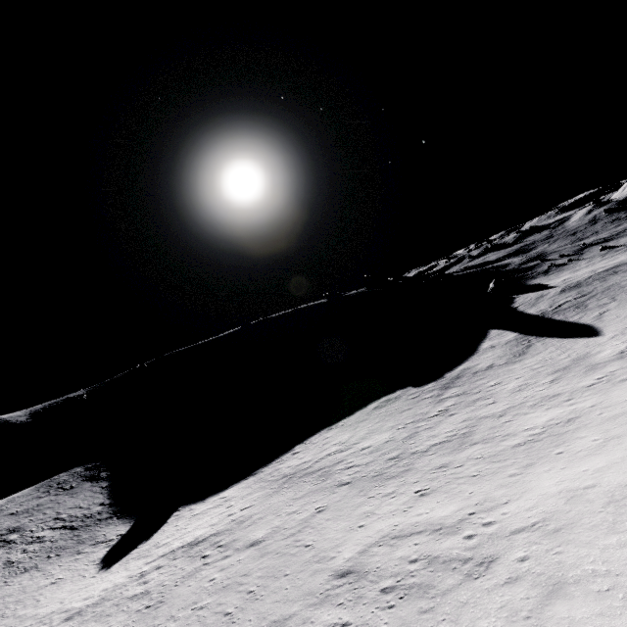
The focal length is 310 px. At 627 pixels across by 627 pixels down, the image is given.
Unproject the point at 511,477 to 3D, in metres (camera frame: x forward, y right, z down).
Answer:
(14.51, 9.18, 7.59)

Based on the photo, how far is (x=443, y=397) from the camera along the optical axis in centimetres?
3153

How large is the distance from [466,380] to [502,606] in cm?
2753

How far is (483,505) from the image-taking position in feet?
44.0

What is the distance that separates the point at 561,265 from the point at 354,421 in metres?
73.0

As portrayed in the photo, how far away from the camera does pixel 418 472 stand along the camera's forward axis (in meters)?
18.7

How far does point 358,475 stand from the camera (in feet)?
71.5

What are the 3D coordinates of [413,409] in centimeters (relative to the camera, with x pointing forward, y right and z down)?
(3161, 1012, 963)

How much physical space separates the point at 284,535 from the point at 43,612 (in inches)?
757

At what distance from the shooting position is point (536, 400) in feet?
72.6

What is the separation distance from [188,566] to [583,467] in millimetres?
22194

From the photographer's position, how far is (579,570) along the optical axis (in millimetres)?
8531

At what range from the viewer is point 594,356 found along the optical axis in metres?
25.4

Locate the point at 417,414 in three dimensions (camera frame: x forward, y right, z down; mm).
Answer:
(29406, 9787, 9511)

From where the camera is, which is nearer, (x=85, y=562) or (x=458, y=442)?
(x=458, y=442)

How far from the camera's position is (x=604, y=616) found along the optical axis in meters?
7.18

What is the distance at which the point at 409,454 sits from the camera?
2191 centimetres

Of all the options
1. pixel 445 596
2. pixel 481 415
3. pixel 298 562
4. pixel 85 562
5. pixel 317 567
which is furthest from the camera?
pixel 85 562

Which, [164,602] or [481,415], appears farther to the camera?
[481,415]

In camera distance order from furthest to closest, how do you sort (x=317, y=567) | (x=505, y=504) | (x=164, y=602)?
1. (x=164, y=602)
2. (x=317, y=567)
3. (x=505, y=504)

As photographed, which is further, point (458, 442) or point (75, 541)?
point (75, 541)

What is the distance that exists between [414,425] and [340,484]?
8.99m

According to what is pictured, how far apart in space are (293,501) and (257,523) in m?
2.78
